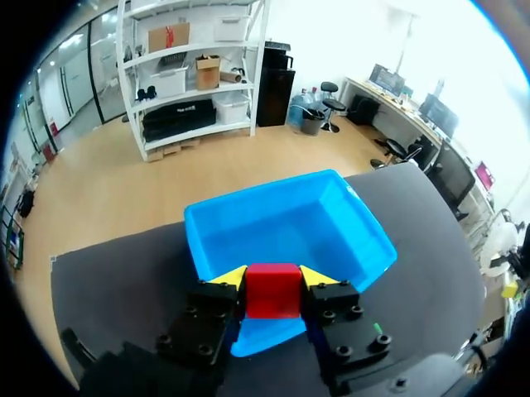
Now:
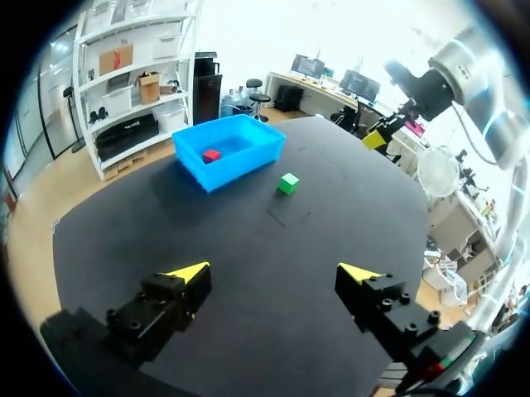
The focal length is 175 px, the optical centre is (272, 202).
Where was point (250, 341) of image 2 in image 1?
out of view
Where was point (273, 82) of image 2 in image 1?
[349, 89]
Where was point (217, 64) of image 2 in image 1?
[290, 58]
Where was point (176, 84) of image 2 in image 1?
[241, 73]
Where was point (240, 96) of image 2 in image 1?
[313, 98]
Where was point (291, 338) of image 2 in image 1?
out of view
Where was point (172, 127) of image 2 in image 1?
[232, 120]
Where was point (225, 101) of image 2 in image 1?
[296, 101]
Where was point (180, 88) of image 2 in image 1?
[246, 77]
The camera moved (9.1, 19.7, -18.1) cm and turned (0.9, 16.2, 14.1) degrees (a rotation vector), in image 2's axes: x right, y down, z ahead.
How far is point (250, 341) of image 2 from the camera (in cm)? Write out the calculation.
Match in image 1: out of view, so can't triangulate
Estimated depth ≈ 17.5 cm
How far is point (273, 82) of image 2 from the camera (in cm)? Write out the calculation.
Match in image 1: (349, 89)
Lens distortion: too large to triangulate
Estimated depth ≈ 239.0 cm
